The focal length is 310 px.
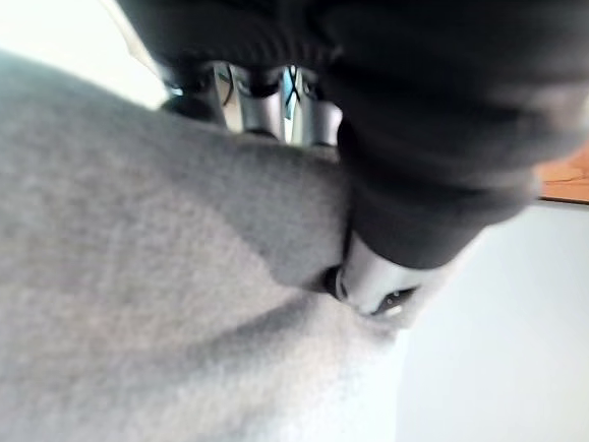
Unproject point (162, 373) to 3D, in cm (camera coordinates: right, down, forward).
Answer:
(-3.3, 3.8, 7.7)

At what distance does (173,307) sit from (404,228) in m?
0.06

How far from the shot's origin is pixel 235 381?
0.08 m

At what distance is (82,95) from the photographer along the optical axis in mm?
69

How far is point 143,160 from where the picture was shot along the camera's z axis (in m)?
0.07

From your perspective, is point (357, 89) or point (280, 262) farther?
point (280, 262)

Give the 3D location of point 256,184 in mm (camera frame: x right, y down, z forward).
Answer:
(-10, -10, 82)

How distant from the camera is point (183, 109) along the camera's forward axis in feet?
0.32

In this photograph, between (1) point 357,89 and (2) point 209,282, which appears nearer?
(1) point 357,89

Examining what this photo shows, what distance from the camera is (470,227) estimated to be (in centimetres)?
6.1

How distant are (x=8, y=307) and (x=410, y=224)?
0.277ft

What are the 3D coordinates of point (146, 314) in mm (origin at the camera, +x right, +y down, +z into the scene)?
(-36, 23, 77)

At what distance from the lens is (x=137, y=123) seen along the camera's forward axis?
0.239 ft

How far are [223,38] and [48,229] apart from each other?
0.05 metres

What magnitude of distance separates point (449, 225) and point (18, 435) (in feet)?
0.32

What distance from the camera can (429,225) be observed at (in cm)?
6.2

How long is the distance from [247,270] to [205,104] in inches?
2.22

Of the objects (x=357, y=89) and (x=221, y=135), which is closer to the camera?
(x=357, y=89)

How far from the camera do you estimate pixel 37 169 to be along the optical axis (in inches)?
2.60

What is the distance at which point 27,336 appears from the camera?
0.07 meters

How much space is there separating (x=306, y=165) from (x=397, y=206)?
3.1 cm
